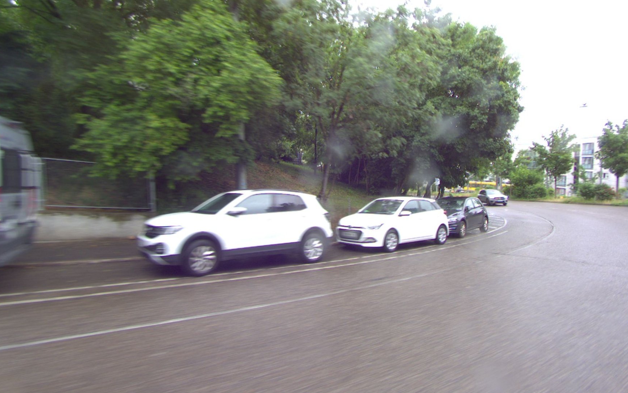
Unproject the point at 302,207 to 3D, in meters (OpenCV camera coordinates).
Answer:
(-0.25, 0.24, 8.03)

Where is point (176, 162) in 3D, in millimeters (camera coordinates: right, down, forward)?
(-3435, -810, 8910)

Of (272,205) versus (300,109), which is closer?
(272,205)

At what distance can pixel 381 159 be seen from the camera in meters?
31.0

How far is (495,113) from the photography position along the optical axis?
18437 millimetres

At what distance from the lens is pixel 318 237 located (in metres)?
8.14

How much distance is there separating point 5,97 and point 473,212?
1510 centimetres

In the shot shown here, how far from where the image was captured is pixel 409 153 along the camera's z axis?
19424 millimetres

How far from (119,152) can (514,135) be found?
22858 mm

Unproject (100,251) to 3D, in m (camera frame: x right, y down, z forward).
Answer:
(-4.71, 1.15, 7.87)

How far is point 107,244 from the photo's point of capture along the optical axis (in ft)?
27.5

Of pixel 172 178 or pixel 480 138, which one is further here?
pixel 480 138

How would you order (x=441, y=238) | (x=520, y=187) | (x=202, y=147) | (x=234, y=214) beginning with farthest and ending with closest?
(x=520, y=187)
(x=441, y=238)
(x=202, y=147)
(x=234, y=214)

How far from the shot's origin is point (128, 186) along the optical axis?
1028 cm

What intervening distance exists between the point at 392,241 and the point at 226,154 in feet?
16.4

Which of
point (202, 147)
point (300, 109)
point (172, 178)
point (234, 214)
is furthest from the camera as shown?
point (300, 109)

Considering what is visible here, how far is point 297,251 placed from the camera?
25.8ft

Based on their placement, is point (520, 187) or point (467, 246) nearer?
point (467, 246)

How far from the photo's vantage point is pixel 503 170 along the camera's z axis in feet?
163

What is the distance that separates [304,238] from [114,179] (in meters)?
6.60

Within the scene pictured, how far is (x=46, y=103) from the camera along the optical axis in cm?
917

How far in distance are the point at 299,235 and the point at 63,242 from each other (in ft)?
18.2

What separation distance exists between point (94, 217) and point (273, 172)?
1556 cm
